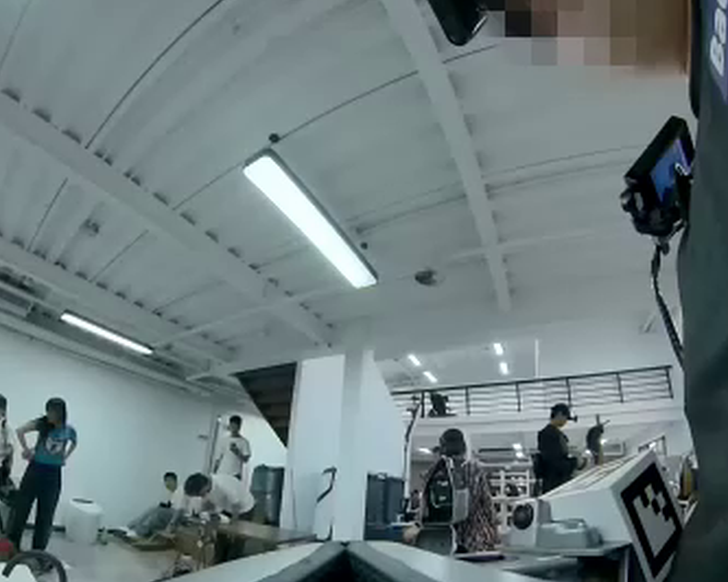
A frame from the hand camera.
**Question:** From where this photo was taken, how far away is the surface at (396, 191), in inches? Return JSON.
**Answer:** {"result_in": 88}

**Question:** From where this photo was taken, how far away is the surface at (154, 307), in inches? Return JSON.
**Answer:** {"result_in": 141}

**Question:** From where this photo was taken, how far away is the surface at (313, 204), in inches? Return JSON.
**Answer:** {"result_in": 74}

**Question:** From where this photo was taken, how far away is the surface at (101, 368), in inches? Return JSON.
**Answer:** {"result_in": 163}

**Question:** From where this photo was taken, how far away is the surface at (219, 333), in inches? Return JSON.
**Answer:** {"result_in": 164}

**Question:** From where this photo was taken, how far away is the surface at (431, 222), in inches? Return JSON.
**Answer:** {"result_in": 96}

